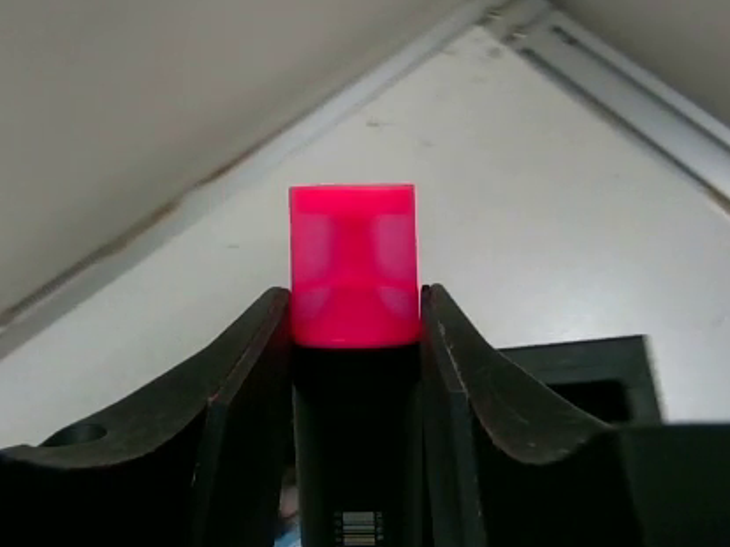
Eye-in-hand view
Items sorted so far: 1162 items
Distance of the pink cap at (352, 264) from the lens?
Around 12 centimeters.
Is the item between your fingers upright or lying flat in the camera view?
Upright in the view
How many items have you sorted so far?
You have sorted 1162 items so far.
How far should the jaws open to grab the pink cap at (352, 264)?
Around 2 centimeters.
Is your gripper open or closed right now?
Your gripper is closed around an object.
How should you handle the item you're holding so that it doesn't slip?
Grip its sides firmly, move slowly
